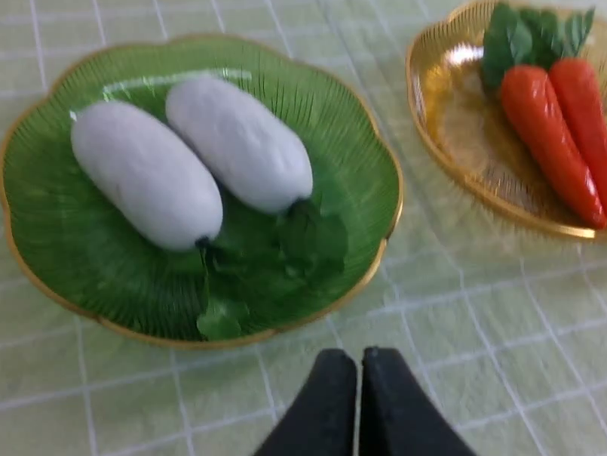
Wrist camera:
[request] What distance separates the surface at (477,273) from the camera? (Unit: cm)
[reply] approximately 46.2 centimetres
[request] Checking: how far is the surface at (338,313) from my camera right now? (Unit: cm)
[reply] approximately 42.9 centimetres
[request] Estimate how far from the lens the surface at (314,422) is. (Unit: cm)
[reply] approximately 8.9 centimetres
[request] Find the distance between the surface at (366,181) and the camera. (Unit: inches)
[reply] approximately 18.6 inches
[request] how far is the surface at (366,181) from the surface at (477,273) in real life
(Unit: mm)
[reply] approximately 100 millimetres
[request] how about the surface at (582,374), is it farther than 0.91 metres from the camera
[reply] no
